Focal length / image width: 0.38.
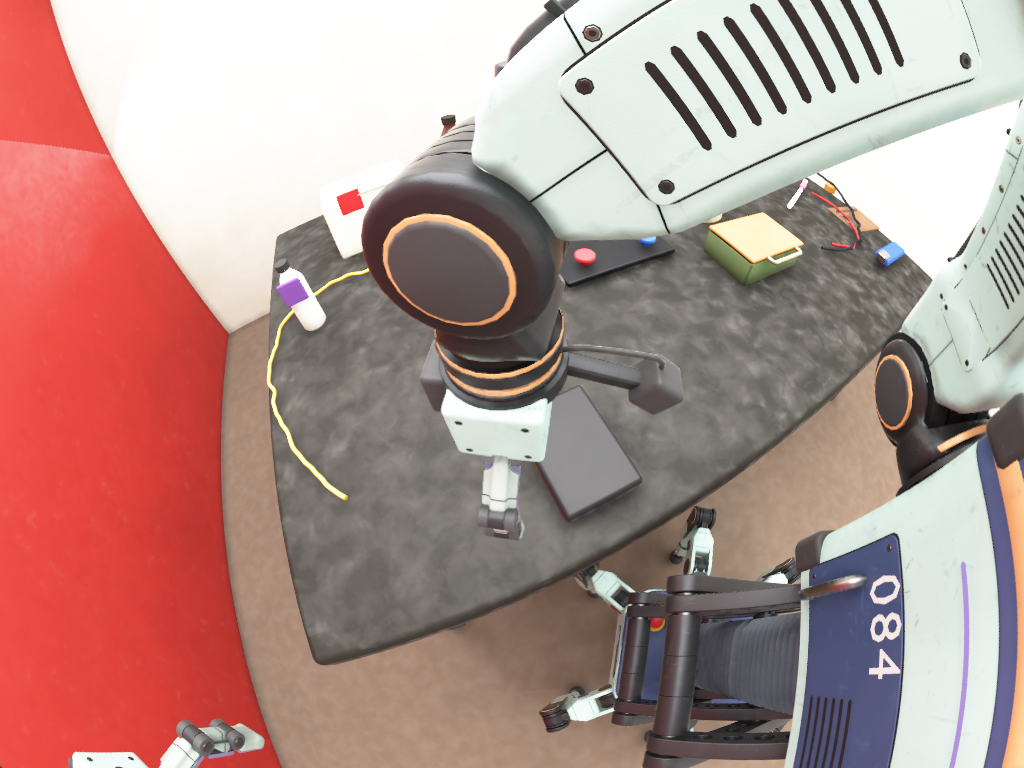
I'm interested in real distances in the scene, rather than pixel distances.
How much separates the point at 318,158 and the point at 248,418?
4.126 ft

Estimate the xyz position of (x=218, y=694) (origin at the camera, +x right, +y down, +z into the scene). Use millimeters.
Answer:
(-915, 968, 689)

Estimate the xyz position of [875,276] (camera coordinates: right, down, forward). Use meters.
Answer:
(1.030, -0.305, 0.736)

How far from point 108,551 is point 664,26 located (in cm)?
136.7

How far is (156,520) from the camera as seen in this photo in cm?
84.7

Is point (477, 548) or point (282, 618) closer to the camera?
point (477, 548)

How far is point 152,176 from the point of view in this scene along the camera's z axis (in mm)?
1054

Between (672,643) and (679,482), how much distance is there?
8.89 inches

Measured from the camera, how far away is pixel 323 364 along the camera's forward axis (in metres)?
0.693

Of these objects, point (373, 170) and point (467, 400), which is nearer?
point (467, 400)

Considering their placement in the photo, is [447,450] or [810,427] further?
[810,427]

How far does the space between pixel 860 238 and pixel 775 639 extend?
1172mm

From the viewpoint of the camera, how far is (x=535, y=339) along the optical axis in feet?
0.511

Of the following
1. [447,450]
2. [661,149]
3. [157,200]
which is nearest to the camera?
[661,149]

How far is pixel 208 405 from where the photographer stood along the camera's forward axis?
4.757ft

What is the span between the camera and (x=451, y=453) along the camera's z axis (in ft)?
1.862

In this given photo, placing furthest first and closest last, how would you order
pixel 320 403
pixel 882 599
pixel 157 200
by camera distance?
pixel 157 200 > pixel 320 403 > pixel 882 599

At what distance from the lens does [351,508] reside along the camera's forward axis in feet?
1.726

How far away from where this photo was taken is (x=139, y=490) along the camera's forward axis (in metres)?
0.819

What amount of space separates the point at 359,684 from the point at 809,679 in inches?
48.34

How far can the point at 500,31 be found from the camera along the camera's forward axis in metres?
1.307

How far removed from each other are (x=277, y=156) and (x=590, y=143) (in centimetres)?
194.4

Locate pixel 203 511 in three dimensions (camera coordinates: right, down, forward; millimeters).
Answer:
(-1199, 496, 1130)
